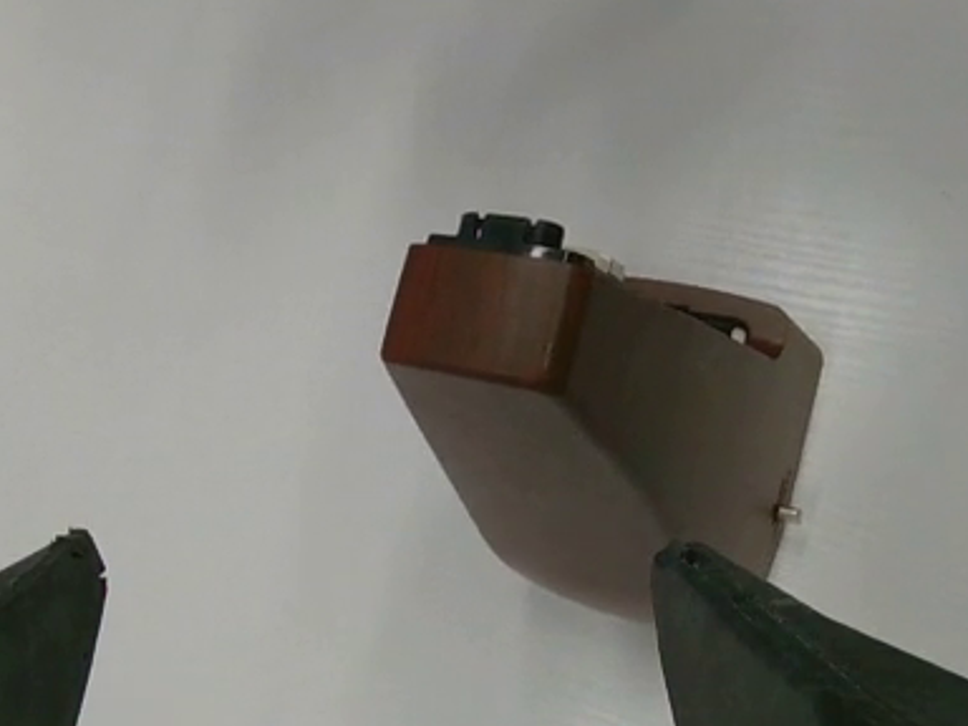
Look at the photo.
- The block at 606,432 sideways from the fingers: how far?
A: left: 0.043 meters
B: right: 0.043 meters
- B
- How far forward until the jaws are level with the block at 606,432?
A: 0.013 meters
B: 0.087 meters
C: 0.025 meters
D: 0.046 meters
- D
